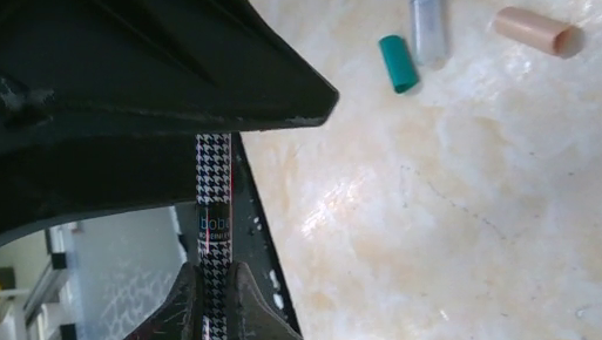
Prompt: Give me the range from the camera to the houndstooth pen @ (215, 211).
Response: 13.0 cm

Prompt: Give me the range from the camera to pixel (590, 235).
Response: 21.8 cm

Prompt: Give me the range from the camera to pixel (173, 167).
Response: 18.3 cm

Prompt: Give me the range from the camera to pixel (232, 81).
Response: 12.5 cm

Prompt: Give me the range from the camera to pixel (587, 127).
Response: 22.1 cm

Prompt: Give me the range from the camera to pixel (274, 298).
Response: 37.1 cm

